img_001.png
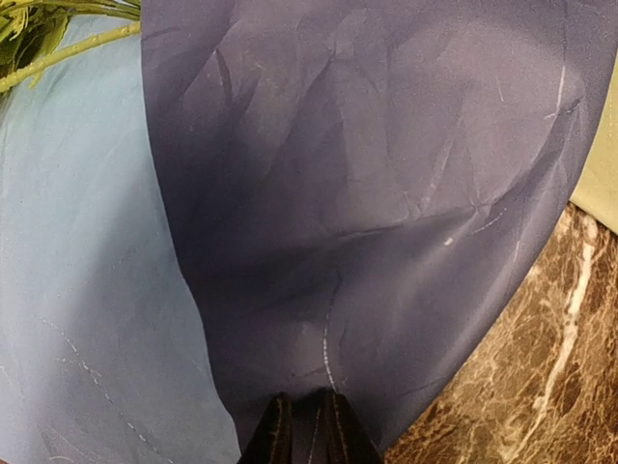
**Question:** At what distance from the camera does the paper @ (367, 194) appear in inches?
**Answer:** 3.7 inches.

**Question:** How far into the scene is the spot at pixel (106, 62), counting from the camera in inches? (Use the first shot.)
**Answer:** 4.5 inches.

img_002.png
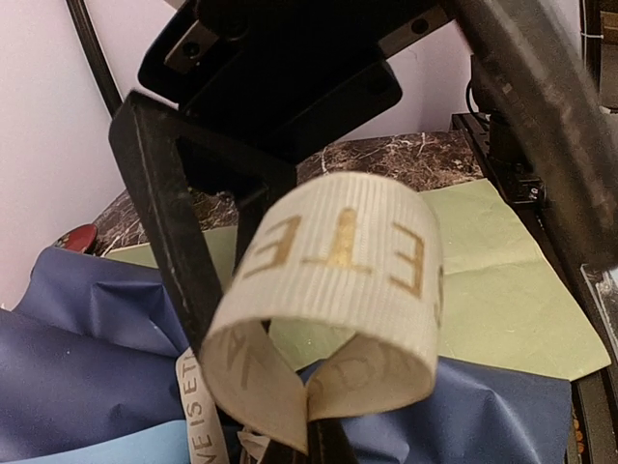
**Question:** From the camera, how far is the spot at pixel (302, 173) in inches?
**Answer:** 19.5 inches.

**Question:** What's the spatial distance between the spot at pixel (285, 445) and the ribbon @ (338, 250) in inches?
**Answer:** 2.1 inches.

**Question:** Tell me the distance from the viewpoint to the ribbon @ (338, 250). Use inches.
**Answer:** 1.5 inches.

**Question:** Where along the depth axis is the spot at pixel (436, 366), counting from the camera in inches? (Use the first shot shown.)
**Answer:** 3.5 inches.

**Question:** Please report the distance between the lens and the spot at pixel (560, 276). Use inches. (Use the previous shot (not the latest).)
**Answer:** 3.3 inches.

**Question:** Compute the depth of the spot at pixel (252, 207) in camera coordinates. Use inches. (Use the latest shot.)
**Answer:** 4.2 inches.

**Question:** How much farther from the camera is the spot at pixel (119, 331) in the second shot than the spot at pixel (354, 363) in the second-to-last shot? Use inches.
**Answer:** 3.6 inches.

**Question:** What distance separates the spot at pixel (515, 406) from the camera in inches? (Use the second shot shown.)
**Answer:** 4.3 inches.

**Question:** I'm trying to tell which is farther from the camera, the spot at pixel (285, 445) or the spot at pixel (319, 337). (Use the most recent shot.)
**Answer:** The spot at pixel (319, 337).

